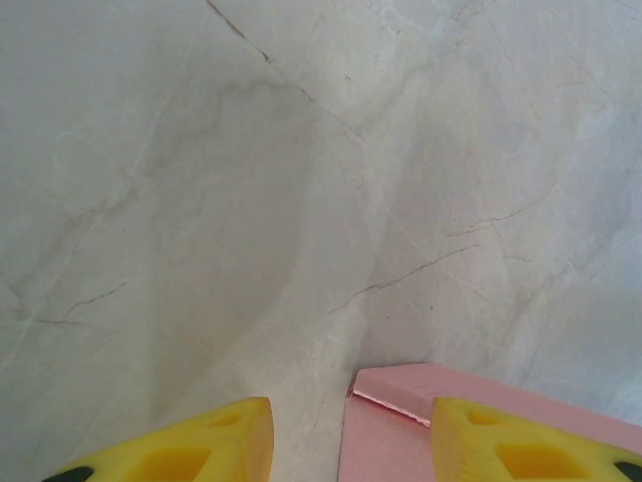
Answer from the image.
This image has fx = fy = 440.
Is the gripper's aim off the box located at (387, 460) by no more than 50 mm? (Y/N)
Y
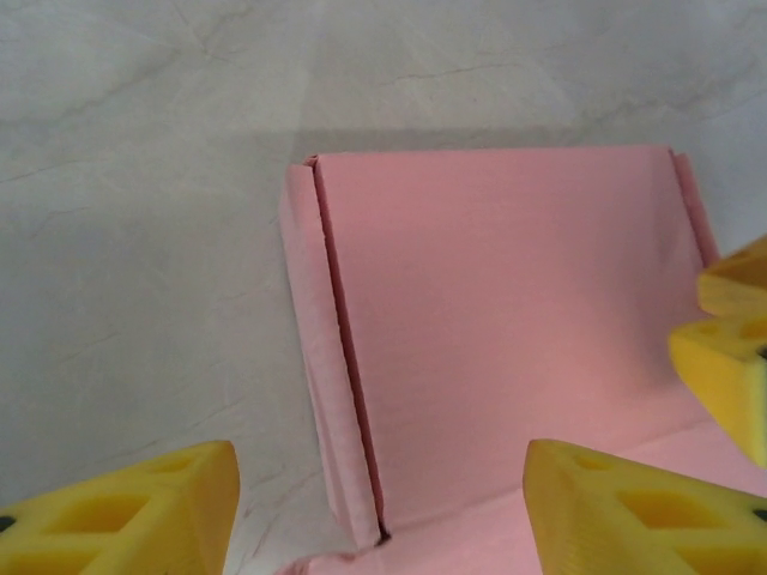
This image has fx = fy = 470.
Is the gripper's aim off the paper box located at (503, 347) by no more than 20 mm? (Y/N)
N
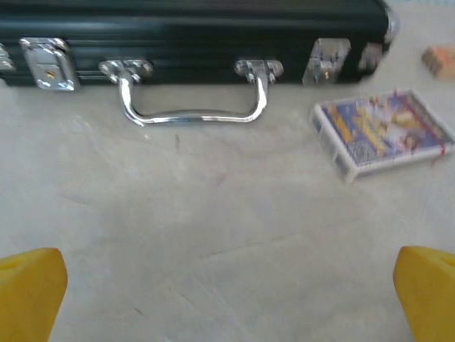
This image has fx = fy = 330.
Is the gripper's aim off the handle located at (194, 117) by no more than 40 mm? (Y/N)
Y
